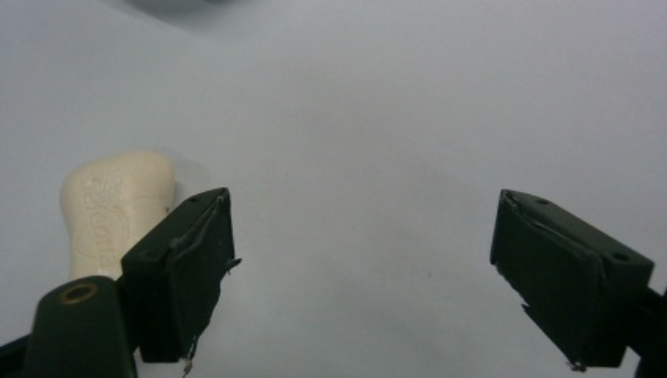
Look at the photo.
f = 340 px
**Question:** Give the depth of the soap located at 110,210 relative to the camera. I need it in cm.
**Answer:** About 14.5cm

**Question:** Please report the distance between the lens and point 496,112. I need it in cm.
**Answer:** About 21.1cm

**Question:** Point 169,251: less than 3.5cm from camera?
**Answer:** No

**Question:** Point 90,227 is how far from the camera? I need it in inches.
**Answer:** About 5.6in

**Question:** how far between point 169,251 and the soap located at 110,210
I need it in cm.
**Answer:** About 10.1cm

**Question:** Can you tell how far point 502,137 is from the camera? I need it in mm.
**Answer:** About 203mm

